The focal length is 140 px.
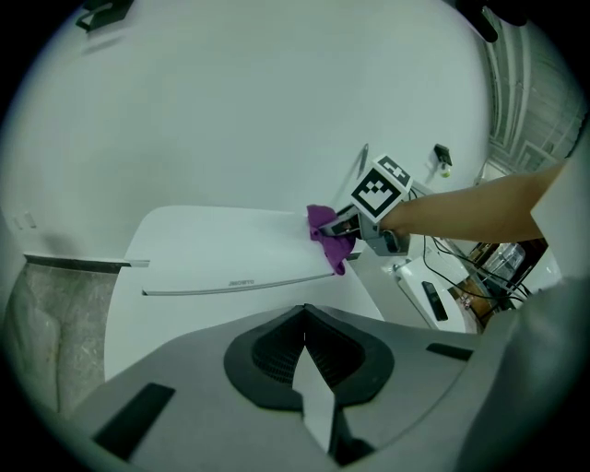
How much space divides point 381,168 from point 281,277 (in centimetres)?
21.1

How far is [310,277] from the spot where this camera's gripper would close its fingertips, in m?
0.125

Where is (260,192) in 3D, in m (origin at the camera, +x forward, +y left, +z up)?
(0.502, 0.147, 0.162)

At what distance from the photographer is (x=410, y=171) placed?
722 mm

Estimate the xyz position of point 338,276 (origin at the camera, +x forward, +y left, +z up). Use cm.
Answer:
(25.5, -7.5, -7.8)

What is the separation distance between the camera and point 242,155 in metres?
0.393

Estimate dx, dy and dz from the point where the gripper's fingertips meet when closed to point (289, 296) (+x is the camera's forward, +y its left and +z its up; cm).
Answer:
(8.5, 2.4, -3.7)

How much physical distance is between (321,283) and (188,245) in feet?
0.747

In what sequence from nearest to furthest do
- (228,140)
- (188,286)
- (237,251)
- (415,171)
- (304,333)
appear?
(304,333) < (188,286) < (237,251) < (228,140) < (415,171)

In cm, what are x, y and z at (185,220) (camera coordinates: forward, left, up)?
(21.7, 21.2, 2.7)

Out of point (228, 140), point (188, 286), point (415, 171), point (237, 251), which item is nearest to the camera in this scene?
point (188, 286)

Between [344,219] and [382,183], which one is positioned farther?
[344,219]

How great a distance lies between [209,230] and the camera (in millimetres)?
224

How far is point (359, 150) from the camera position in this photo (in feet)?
1.714

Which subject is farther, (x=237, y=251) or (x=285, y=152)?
(x=285, y=152)

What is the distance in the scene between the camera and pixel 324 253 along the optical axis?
0.288 meters

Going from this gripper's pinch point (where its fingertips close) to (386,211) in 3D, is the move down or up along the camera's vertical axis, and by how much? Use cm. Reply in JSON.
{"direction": "up", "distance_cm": 8.6}

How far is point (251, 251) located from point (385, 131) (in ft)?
2.420

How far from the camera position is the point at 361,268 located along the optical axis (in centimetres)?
60.5

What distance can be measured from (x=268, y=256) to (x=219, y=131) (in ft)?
1.291

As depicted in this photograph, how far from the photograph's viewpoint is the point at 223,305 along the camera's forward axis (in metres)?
0.152

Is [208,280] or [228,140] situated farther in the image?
[228,140]

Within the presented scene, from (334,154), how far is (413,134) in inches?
21.27

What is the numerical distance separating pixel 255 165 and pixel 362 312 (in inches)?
19.64

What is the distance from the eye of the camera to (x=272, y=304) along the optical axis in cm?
17.7

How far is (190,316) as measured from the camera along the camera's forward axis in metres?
0.126

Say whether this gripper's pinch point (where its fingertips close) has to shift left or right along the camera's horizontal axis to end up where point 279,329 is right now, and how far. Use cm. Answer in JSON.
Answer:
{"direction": "left", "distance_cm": 2.0}
